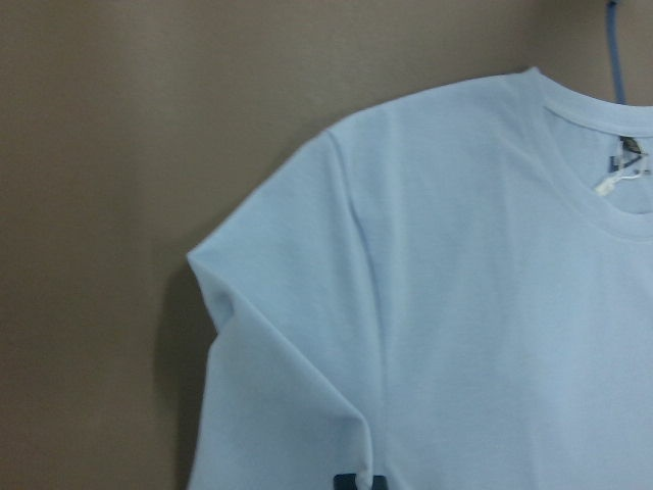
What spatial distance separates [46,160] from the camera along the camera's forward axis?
0.199 m

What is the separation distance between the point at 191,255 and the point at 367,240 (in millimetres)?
89

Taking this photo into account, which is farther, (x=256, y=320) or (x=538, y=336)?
(x=538, y=336)

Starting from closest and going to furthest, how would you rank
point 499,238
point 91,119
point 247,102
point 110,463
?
point 110,463
point 91,119
point 247,102
point 499,238

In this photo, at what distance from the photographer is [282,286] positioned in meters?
0.226

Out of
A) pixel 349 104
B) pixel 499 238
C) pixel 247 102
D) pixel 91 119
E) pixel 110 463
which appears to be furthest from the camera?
pixel 499 238

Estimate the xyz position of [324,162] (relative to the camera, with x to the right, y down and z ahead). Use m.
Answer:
(-0.001, -0.044, 0.246)

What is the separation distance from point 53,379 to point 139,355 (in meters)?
0.032

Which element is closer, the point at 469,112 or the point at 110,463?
the point at 110,463

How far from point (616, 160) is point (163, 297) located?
0.312 metres

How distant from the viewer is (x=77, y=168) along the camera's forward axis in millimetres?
203

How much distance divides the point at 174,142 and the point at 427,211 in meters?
0.137

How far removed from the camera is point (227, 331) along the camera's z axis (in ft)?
0.681

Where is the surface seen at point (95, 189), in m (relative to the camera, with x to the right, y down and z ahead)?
(-0.100, -0.025, 0.204)

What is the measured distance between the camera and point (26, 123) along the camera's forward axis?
0.199 m

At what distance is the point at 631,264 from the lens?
1.039 feet

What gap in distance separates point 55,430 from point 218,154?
0.441 feet

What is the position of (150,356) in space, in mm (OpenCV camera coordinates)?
(-74, 46, 200)

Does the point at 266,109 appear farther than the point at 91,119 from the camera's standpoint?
Yes

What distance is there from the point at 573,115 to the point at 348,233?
0.194 m

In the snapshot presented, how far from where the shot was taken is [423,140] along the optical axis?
0.272m

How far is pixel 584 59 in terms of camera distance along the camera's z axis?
0.338 metres

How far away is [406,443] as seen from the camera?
233 millimetres
